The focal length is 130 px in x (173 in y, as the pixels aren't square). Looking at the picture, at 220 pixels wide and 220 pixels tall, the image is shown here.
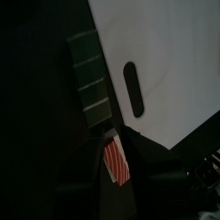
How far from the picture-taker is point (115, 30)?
0.609ft

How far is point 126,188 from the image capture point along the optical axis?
0.283 metres

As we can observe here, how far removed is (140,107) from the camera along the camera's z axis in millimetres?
233

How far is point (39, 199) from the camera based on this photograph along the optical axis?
231 mm

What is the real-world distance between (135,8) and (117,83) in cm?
8.3

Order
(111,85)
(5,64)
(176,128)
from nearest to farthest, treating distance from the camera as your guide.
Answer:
(5,64) → (111,85) → (176,128)

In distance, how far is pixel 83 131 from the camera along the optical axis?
0.216 m

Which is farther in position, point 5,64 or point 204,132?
point 204,132

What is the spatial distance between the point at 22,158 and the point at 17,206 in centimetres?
7.3

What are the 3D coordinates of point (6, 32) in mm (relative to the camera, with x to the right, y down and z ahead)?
(-117, -68, 153)

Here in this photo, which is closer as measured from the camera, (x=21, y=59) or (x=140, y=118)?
(x=21, y=59)

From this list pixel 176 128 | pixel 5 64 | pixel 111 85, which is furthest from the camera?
pixel 176 128

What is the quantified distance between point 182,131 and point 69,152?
230mm

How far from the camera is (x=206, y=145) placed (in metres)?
0.321

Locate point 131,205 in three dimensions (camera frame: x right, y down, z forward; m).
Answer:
(0.053, 0.162, 0.304)

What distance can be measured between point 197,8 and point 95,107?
0.201 meters

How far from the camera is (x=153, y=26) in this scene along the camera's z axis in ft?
0.652

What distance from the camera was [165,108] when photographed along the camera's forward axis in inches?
9.84

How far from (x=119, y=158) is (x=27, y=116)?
0.149 metres

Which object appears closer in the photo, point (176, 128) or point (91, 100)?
point (91, 100)

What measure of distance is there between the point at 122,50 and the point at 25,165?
0.651 feet

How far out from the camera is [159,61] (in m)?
0.218

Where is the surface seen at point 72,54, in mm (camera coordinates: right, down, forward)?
(-41, -50, 156)
